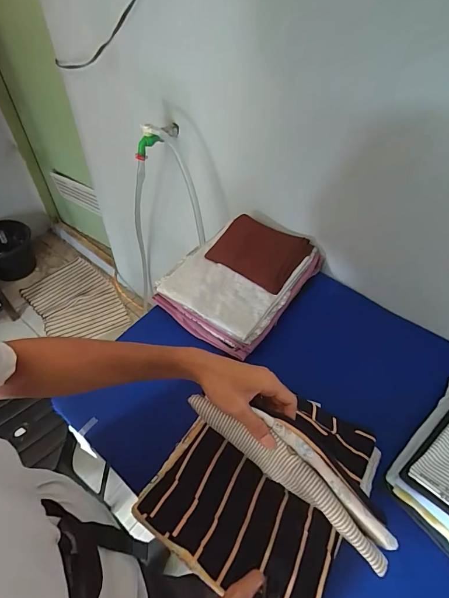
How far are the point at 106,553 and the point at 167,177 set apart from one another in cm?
110.0

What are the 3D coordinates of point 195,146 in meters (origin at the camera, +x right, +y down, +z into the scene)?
(-0.080, -0.430, 0.949)

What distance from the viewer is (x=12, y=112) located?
155.3cm

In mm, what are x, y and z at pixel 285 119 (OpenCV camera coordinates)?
(158, -464, 874)

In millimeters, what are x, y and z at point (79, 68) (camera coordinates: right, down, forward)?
(-442, -701, 1033)

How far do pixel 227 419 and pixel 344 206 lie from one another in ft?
3.033

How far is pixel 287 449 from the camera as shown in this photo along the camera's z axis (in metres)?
0.368

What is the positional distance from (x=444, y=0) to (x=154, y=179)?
0.900 m

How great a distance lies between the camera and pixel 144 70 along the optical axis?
2.904 feet

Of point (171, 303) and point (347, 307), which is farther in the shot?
point (347, 307)

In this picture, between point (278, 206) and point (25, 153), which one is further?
point (25, 153)

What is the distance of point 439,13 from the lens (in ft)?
1.889

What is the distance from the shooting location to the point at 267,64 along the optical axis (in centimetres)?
71.0

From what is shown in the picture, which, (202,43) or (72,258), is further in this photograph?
(72,258)

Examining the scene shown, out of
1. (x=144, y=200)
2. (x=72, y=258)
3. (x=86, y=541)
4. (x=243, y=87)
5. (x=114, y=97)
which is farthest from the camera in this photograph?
(x=72, y=258)

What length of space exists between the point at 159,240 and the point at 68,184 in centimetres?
64.2

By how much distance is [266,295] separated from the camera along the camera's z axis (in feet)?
2.405

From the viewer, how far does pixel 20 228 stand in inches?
69.43

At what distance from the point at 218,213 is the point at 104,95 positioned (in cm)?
51.2

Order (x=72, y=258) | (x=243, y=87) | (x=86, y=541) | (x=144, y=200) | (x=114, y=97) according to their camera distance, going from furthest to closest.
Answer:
(x=72, y=258) > (x=144, y=200) > (x=114, y=97) > (x=243, y=87) > (x=86, y=541)

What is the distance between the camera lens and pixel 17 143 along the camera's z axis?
1.697 meters

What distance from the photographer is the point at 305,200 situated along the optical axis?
1.103 meters

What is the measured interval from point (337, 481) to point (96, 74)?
1.203 m
